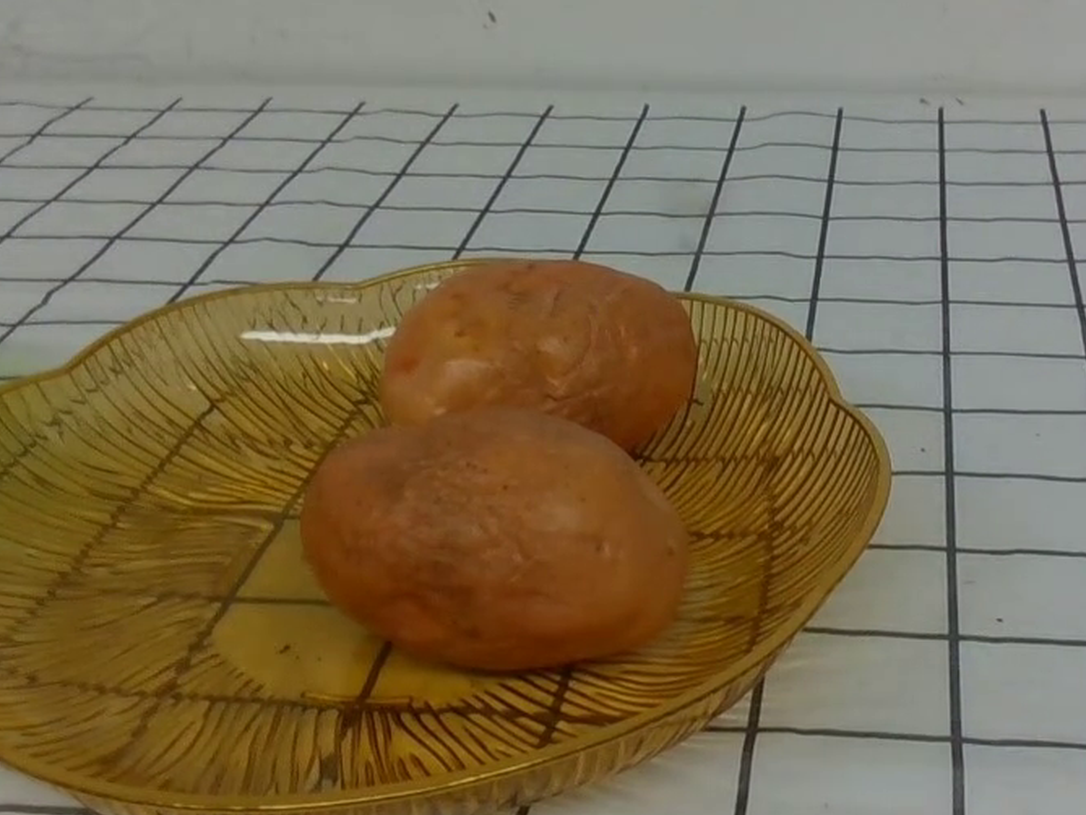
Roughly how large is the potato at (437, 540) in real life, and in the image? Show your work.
Physical span ~ 9.0 cm
Endpoints: (302, 540), (687, 540)
Span in pixels = 687 - 302 = 385 px
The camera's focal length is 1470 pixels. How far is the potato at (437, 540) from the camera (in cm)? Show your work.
Distance = focal length * physical span / span in pixels = 1470 * 9.0 / 385 = 34.4 cm
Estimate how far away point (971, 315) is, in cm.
53.1
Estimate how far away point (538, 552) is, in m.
0.328
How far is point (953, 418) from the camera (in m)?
0.468
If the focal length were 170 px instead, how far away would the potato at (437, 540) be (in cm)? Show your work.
Distance = focal length * physical span / span in pixels = 170 * 9.0 / 385 = 4.0 cm
